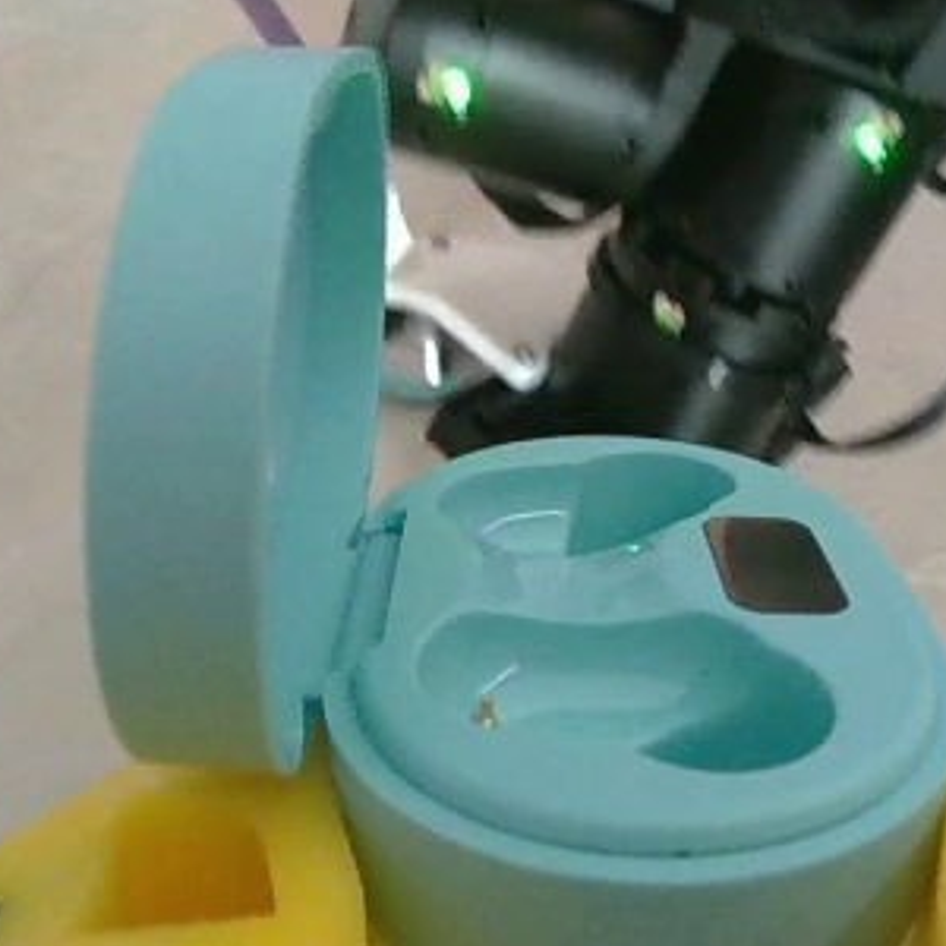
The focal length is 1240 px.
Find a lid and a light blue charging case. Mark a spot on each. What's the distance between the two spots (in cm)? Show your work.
Lid: pixel (241, 313), depth ≈ 5.2 cm
Light blue charging case: pixel (635, 701), depth ≈ 7.6 cm
Difference across the image ≈ 2.9 cm
Depth difference = 7.6 − 5.2 = 2.4 cm
Straight-line distance = √(difference across the image² + depth difference²) = √(2.9² + 2.4²) = 3.8 cm
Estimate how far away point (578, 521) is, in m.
0.101
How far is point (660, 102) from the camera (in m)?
0.233
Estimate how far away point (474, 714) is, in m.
0.073
